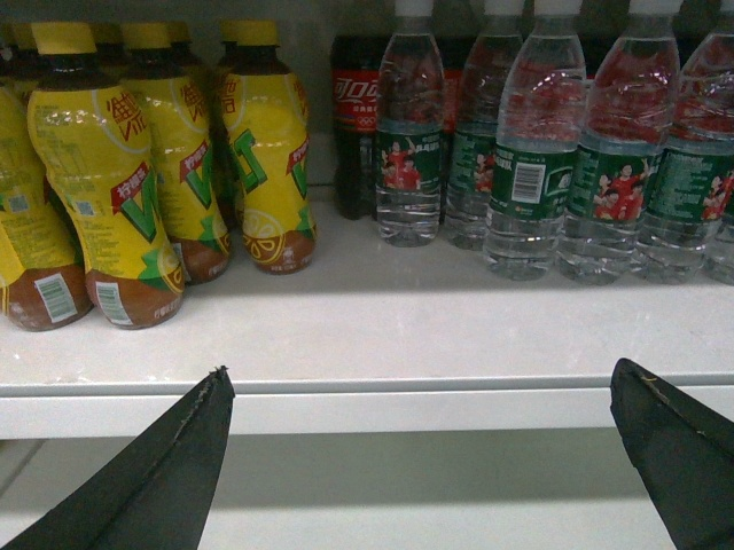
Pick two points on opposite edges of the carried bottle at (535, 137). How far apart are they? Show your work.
Physical size ~ 6.1 cm
Edge pixels: (498, 132), (577, 144)
Size in the image = sqrt((577 - 498)**2 + (144 - 132)**2) = 80 px
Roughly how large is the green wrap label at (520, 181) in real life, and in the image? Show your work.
Physical size ~ 5.9 cm
Edge pixels: (494, 179), (569, 187)
Size in the image = sqrt((569 - 494)**2 + (187 - 179)**2) = 75 px
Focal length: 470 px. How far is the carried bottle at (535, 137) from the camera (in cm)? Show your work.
Depth = focal length * physical size / size in the image = 470 * 6.1 / 80 = 35.8 cm
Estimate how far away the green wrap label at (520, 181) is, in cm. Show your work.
Depth = focal length * physical size / size in the image = 470 * 5.9 / 75 = 37.0 cm
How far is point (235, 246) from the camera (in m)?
0.465
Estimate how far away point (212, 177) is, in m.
0.404
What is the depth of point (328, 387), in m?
0.305
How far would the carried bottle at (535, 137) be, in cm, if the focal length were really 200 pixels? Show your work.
Depth = focal length * physical size / size in the image = 200 * 6.1 / 80 = 15.2 cm
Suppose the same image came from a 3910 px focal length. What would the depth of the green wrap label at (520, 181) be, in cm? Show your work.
Depth = focal length * physical size / size in the image = 3910 * 5.9 / 75 = 307.6 cm
